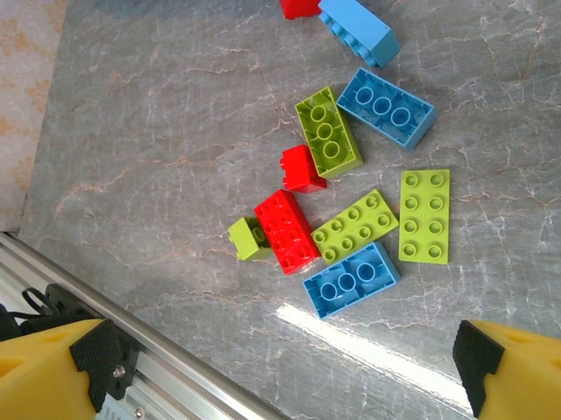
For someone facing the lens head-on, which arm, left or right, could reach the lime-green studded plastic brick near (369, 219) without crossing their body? left
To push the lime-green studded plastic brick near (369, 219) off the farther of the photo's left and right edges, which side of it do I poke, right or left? right
